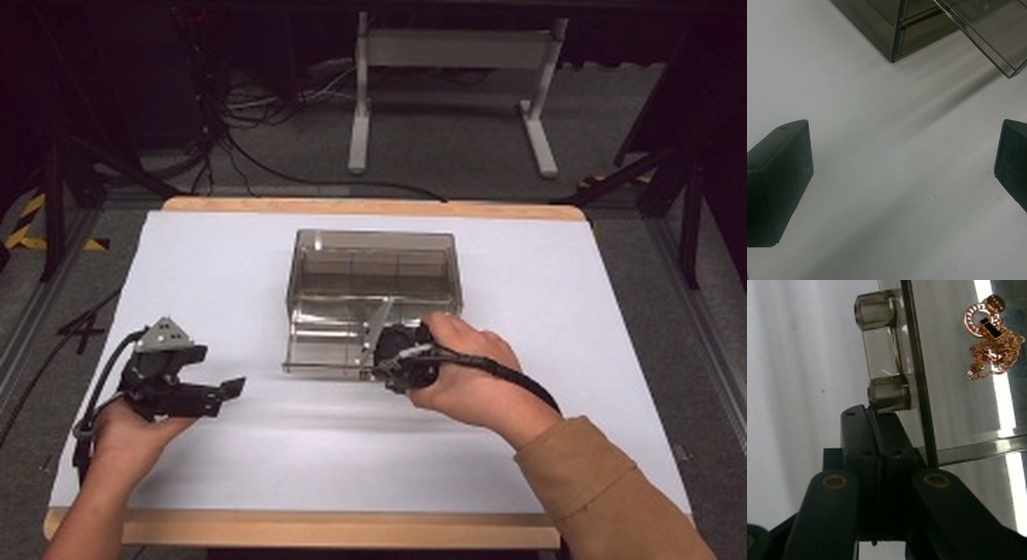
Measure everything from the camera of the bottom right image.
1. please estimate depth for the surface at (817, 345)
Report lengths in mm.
That's 162 mm.
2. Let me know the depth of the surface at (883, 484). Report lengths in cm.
Close to 7.9 cm.
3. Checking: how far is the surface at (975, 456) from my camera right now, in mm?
The depth is 192 mm.
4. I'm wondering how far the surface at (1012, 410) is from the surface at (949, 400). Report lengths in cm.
That's roughly 3.9 cm.
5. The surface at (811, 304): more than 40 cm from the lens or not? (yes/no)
no
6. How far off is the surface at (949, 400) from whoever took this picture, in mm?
It's about 185 mm away.
